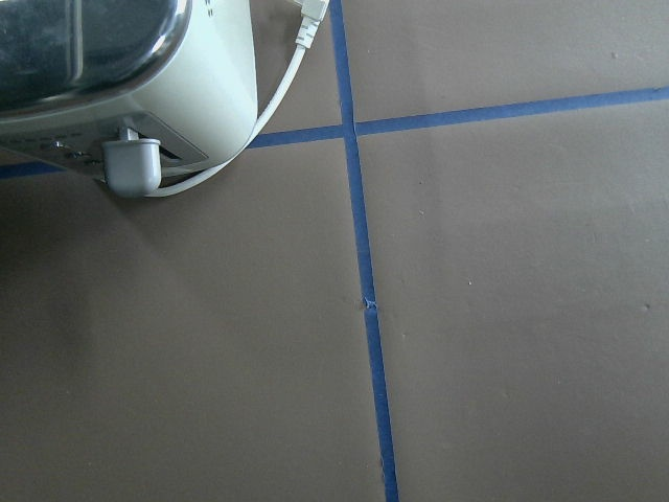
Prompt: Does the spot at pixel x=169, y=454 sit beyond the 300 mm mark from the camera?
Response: yep

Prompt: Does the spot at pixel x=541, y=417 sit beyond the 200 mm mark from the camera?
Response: yep

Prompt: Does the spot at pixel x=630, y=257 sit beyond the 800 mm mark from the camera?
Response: nope

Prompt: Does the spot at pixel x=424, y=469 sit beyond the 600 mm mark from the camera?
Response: nope

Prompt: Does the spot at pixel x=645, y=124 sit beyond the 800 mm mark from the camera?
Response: nope

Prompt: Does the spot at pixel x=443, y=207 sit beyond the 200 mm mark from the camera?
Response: yep

